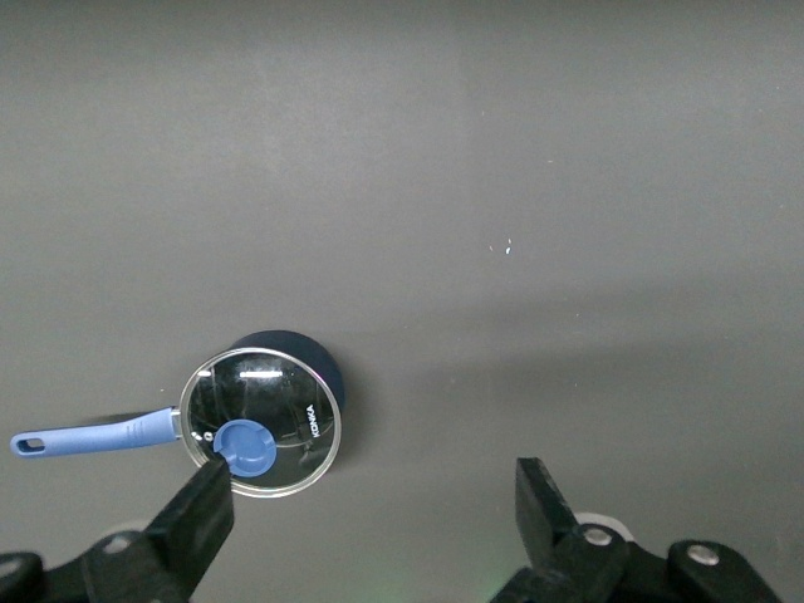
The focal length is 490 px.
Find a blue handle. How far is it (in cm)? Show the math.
Location: (148, 430)
Edge pixels: (12, 452), (172, 424)
Size in pixels = sqrt((172 - 12)^2 + (452 - 424)^2) = 162 px
Real size: about 17.5 cm
Distance from the camera = focal length * real size / size in pixels = 490 * 17.5 / 162 = 52.9 cm
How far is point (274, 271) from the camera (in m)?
0.552
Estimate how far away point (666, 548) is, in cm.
62.0
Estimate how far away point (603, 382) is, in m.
0.575
